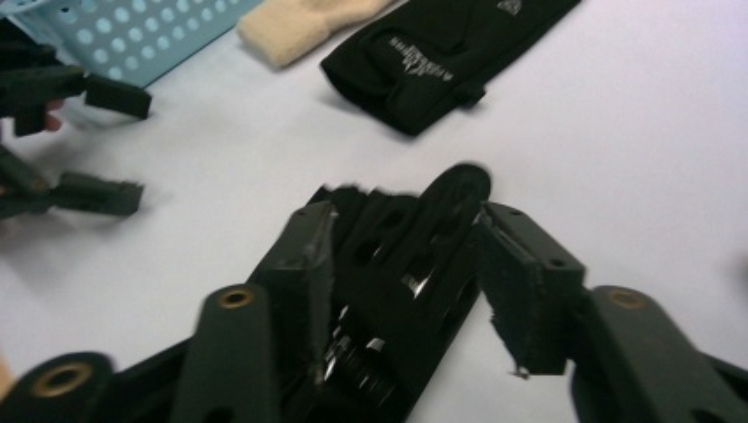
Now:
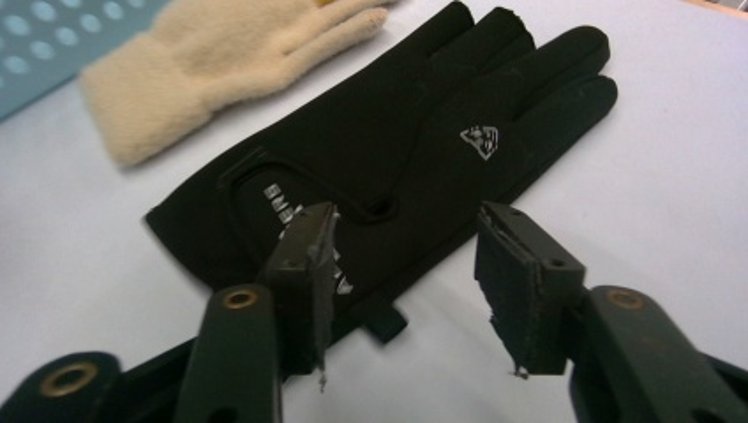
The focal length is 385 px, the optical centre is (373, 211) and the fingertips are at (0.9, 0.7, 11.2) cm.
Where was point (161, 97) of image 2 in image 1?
[298, 23]
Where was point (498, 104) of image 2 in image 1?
out of view
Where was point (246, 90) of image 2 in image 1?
[351, 15]
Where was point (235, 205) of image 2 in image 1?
[373, 51]
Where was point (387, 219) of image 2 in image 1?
[462, 50]
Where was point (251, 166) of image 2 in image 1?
[379, 31]
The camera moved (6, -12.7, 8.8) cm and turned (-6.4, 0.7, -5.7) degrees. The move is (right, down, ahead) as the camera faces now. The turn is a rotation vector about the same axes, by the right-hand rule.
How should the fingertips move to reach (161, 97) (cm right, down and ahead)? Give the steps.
Same point in image 1: (298, 23)
Lens distortion: small
With the camera's turn undone = (298, 23) rotated by (6.4, -0.7, 5.7) degrees = (311, -41)
Disparity in x = 311 - 161 = 150 px
Pixels from centre = 311 - 373 = -62 px
Depth = (focal length × move right - pixels from centre × move ahead) / disparity = (385 × 6 - (-62) × 8.8) / 150 = (2310 - (-545.6)) / 150 = 2855.6 / 150 = 19.0 cm
Right of the camera = (x - centre x) × depth / focal length = (161 - 373) × 19.0 / 385 = -10.5 cm
Down from the camera = (y - centre y) × depth / focal length = (97 - 211) × 19.0 / 385 = -5.6 cm
From the fingertips = (right, down, depth) - fingertips = (-10.5, -5.6, 19.0) - (0.9, 0.7, 11.2) = (-11.4, -6.3, 7.8) cm
Between the fingers? no
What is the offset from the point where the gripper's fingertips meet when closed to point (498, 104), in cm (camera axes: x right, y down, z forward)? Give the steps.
Same point in image 1: out of view, so can't triangulate
Estimated depth ≈ 15.7 cm
Right of the camera = (x - centre x) × depth / focal length = (498 - 373) × 15.7 / 385 = 5.1 cm
Down from the camera = (y - centre y) × depth / focal length = (104 - 211) × 15.7 / 385 = -4.4 cm
From the fingertips = (right, down, depth) - fingertips = (5.1, -4.4, 15.7) - (0.9, 0.7, 11.2) = (4.2, -5.1, 4.5) cm
Between the fingers? no
